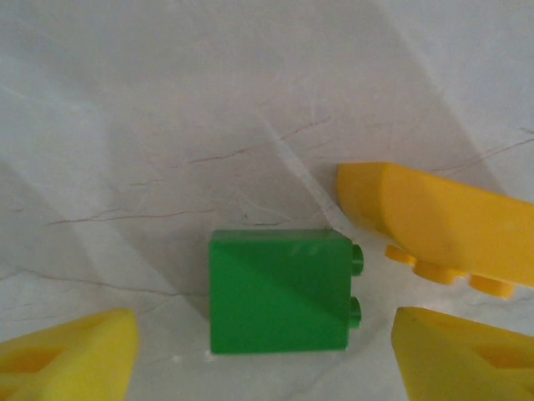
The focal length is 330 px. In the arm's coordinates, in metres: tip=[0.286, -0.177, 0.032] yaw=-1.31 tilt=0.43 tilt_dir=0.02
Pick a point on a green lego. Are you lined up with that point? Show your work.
Green lego: at (280, 298)
Where the gripper would land: (264, 325)
Offset right in the image ~ 0.004 m
Offset up in the image ~ 0.009 m
Image right, in the arm's axes = (cos(yaw), sin(yaw)) = (cos(-1.31), sin(-1.31)) = (0.258, -0.966)
Image up, in the arm's axes = (-sin(yaw), cos(yaw)) = (0.966, 0.258)
Move = offset right * image right + offset up * image up = 0.004 * (0.258, -0.966) + 0.009 * (0.966, 0.258) = (0.010, -0.002) m
New position = tip + move = (0.286, -0.177) + (0.010, -0.002) = (0.296, -0.179) m
Distance to move = sqrt(0.010**2 + (-0.002)**2) = 0.010 m
Lined up (within 0.02 m)? 0.010 < 0.02, so yes
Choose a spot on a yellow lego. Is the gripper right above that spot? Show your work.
Yellow lego: at (453, 230)
Where the gripper would land: (264, 325)
Offset right in the image ~ 0.040 m
Offset up in the image ~ 0.030 m
Image right, in the arm's axes = (cos(yaw), sin(yaw)) = (cos(-1.31), sin(-1.31)) = (0.258, -0.966)
Image up, in the arm's axes = (-sin(yaw), cos(yaw)) = (0.966, 0.258)
Move = offset right * image right + offset up * image up = 0.040 * (0.258, -0.966) + 0.030 * (0.966, 0.258) = (0.039, -0.031) m
New position = tip + move = (0.286, -0.177) + (0.039, -0.031) = (0.325, -0.208) m
Distance to move = sqrt(0.039**2 + (-0.031)**2) = 0.050 m
Lined up (within 0.02 m)? 0.050 >= 0.02, so no
